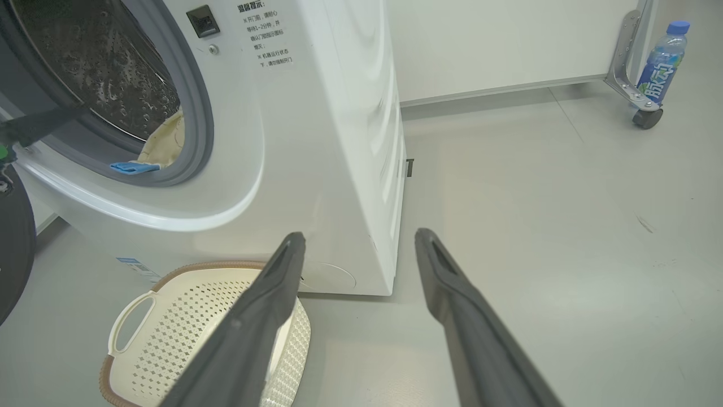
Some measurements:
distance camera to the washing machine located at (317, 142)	27.1 cm.
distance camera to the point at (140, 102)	48.6 cm.
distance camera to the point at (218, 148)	33.1 cm.
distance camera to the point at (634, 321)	38.6 cm.
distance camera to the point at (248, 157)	32.7 cm.
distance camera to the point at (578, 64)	69.5 cm.
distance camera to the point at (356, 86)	30.5 cm.
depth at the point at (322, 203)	33.4 cm.
